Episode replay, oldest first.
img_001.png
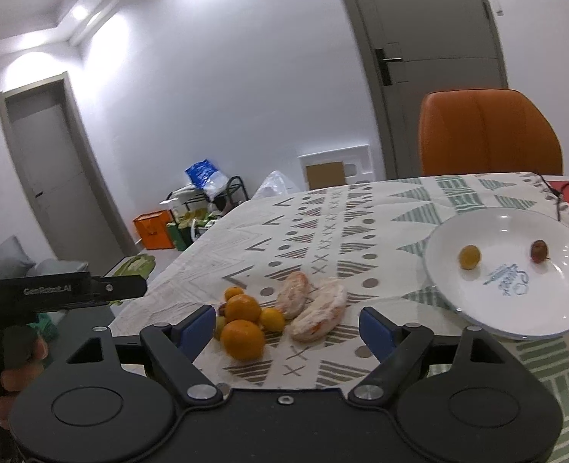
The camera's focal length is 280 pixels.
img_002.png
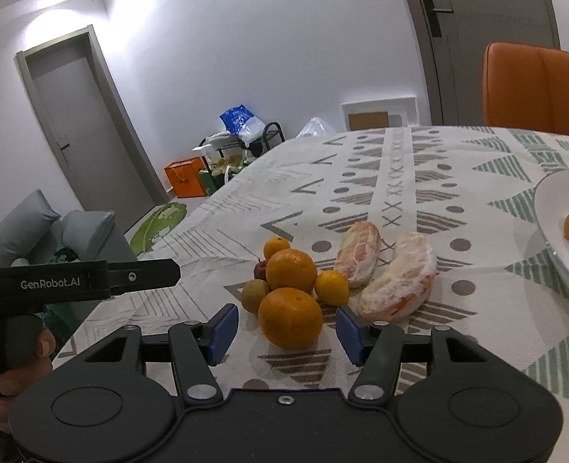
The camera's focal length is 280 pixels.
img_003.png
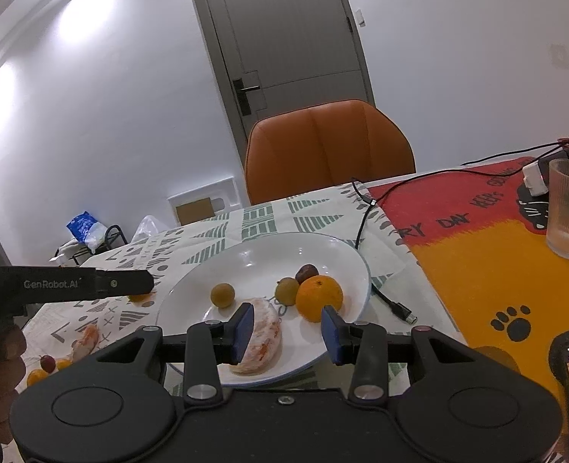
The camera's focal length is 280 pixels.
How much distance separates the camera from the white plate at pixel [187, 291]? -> 0.30 m
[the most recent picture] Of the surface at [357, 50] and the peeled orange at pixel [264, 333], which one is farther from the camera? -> The surface at [357, 50]
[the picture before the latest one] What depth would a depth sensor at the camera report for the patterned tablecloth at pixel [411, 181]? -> 0.30 m
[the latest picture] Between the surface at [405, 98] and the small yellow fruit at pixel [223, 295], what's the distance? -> 1.30 m
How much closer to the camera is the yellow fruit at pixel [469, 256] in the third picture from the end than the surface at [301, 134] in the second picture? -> 1.36 m
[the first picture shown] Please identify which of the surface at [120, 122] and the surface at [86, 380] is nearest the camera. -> The surface at [86, 380]
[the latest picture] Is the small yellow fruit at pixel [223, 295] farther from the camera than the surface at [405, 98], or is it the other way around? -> The surface at [405, 98]
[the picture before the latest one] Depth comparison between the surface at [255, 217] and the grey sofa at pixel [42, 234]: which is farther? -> The grey sofa at pixel [42, 234]
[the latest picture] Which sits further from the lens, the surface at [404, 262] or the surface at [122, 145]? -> The surface at [122, 145]
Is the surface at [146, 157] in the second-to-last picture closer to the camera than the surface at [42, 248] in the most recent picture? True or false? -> False
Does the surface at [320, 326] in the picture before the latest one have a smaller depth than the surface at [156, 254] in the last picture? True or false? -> True
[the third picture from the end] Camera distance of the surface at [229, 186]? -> 1.92 m
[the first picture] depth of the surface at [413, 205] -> 0.42 m
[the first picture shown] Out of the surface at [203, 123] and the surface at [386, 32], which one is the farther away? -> The surface at [203, 123]
